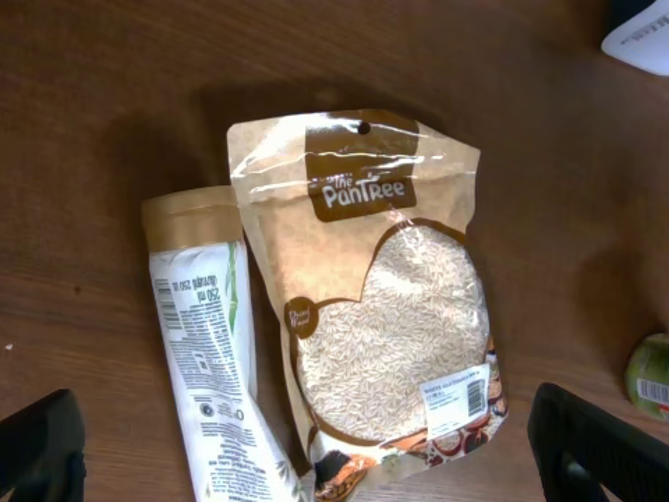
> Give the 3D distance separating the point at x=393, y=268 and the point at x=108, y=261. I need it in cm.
Approximately 16.4 centimetres.
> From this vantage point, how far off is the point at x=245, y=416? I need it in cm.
Approximately 21.6 centimetres.
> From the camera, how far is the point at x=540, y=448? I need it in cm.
Approximately 9.6 centimetres.
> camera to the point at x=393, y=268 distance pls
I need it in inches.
Approximately 11.0 inches.
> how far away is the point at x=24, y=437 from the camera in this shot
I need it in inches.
Approximately 2.9 inches.
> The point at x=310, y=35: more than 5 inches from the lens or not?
Yes.
